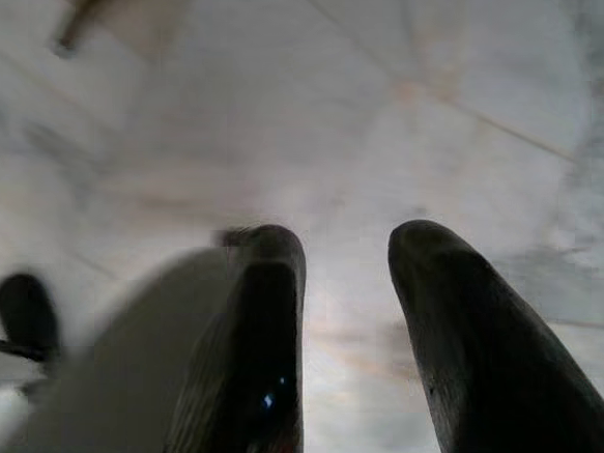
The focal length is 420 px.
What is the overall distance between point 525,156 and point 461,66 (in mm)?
169

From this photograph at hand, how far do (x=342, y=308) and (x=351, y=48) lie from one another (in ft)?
1.282

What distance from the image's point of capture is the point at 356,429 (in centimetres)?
65.5

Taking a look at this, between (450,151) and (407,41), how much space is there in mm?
178

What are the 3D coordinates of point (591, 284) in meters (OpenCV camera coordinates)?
(0.450, 0.090, 0.666)

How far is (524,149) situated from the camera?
25.81 inches

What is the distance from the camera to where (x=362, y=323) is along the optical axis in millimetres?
644

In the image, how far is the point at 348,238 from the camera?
63.7cm

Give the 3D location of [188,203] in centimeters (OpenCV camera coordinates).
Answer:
(-16.9, -3.4, 62.2)

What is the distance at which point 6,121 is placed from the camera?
59.4 centimetres

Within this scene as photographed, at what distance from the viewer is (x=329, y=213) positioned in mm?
632

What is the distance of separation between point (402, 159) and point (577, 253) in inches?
12.28

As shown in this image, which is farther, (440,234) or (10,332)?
(10,332)

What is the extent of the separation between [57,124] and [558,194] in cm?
76.0

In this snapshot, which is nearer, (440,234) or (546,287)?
(440,234)

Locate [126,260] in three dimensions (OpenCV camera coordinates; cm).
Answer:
(-26.0, 5.1, 61.9)

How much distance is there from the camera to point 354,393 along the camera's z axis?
65.0cm

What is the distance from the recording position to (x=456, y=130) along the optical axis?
0.647 m

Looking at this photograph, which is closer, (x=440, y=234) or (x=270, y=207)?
(x=440, y=234)

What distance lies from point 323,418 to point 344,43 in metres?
0.570

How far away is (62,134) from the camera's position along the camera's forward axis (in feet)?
1.973
